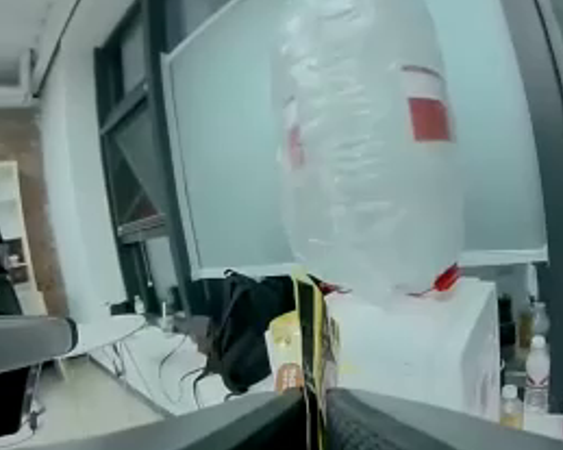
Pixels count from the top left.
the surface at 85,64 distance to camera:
2409 mm
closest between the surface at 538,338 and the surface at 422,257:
The surface at 422,257
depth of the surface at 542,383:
677 mm
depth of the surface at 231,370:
1286 mm
